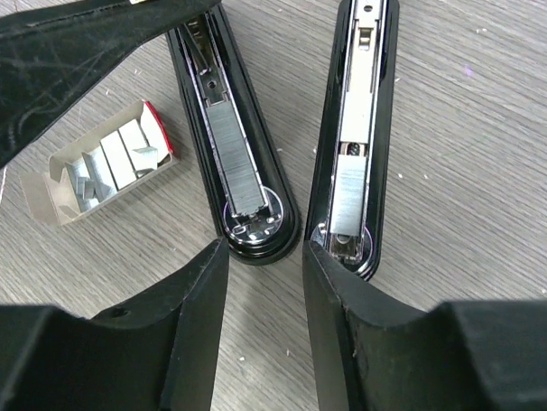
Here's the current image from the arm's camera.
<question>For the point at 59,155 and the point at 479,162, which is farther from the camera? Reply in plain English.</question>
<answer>The point at 59,155.</answer>
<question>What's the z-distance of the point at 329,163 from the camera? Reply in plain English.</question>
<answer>Estimated at 6.3 inches.</answer>
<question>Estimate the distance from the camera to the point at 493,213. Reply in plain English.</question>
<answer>Estimated at 6.4 inches.</answer>
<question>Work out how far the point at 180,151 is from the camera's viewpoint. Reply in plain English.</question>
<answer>Maybe 7.9 inches.</answer>
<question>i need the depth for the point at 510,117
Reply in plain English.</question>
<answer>Somewhere near 6.7 inches.</answer>
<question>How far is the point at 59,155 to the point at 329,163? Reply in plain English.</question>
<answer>I get 6.4 inches.</answer>
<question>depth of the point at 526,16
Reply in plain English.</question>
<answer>About 6.9 inches from the camera.</answer>
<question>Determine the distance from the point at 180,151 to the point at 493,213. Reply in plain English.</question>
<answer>Roughly 6.4 inches in a straight line.</answer>
